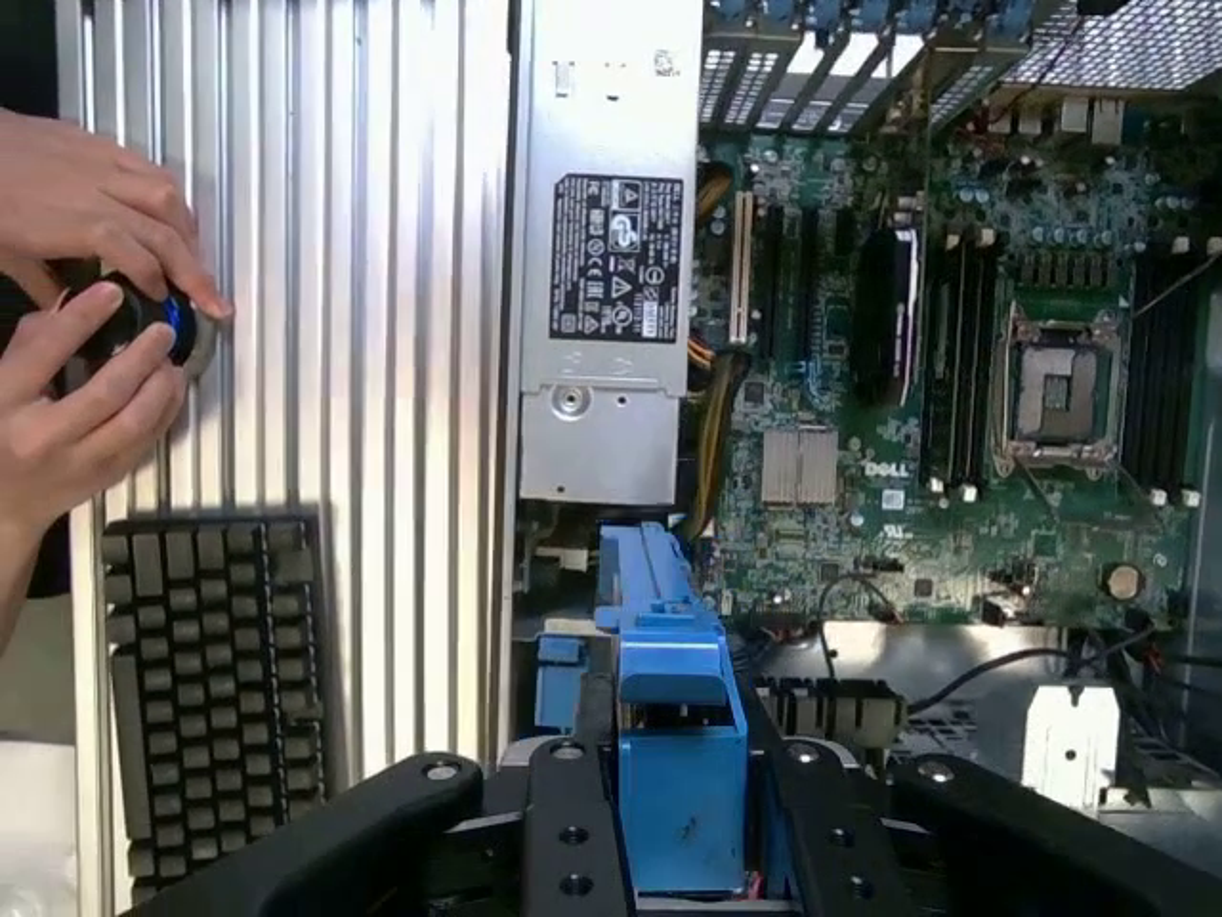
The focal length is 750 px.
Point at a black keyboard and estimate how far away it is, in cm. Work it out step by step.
Pixel: (214, 600)
Endpoints: (117, 711), (321, 701)
Size in pixels = sqrt((321 - 117)^2 + (711 - 701)^2) = 204 px
Actual size: about 11.9 cm
Distance from the camera = focal length * actual size / size in pixels = 750 * 11.9 / 204 = 43.8 cm
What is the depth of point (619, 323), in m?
0.299
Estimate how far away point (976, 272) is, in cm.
43.9
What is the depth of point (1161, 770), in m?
0.399
